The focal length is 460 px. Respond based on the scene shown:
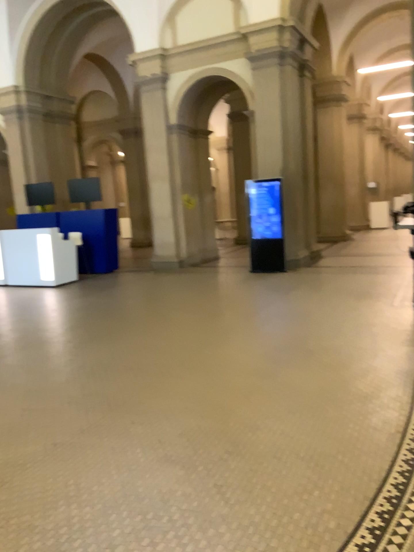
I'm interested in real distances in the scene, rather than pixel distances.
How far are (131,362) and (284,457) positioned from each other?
6.75 feet

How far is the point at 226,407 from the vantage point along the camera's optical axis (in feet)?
10.6

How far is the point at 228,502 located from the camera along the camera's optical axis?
2.20m

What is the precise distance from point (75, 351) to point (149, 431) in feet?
6.51

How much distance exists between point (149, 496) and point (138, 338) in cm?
275

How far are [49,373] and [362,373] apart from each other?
2673 mm

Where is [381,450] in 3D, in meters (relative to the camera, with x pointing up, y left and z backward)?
(-0.97, -0.96, -2.55)

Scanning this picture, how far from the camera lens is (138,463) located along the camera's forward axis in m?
2.59

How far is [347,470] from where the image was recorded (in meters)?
2.39

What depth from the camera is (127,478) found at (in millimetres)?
2455

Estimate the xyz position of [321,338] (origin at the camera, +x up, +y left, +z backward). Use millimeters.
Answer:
(-632, -1118, -4555)

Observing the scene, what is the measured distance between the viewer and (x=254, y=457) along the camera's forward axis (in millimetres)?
2574

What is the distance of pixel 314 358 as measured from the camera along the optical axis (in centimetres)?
405

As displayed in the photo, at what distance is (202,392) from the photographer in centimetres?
350

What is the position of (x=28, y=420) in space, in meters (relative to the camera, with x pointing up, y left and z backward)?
(-1.02, 1.25, -3.22)

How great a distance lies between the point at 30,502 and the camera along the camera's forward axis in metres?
2.32
